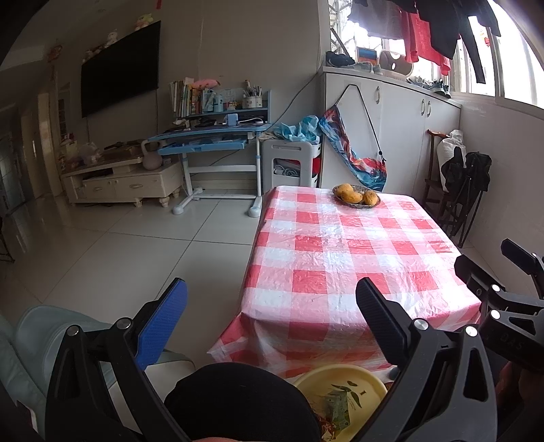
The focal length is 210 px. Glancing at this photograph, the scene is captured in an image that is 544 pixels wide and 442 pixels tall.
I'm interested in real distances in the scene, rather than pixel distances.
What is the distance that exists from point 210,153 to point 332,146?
979 mm

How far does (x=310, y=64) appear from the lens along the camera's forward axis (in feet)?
4.06

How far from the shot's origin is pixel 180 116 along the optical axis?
52.69 inches

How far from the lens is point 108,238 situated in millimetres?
1165

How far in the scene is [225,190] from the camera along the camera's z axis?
175.8 cm

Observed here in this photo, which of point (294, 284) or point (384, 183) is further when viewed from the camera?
point (384, 183)

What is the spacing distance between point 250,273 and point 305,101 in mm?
1469

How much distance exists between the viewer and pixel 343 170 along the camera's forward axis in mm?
1384

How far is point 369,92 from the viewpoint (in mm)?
1100

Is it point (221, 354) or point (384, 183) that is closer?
point (221, 354)

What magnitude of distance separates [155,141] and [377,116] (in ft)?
5.28

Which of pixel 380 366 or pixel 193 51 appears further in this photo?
pixel 193 51

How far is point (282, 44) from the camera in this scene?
1.17 metres

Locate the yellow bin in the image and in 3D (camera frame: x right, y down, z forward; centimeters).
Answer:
[354, 377], at (18.3, 34.4, 33.7)

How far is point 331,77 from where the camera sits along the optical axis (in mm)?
1093

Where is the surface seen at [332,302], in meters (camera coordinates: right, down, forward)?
(0.094, 0.124, 0.292)

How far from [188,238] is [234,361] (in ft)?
3.12

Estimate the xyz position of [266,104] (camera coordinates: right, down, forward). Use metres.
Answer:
(-0.029, -0.853, 1.376)
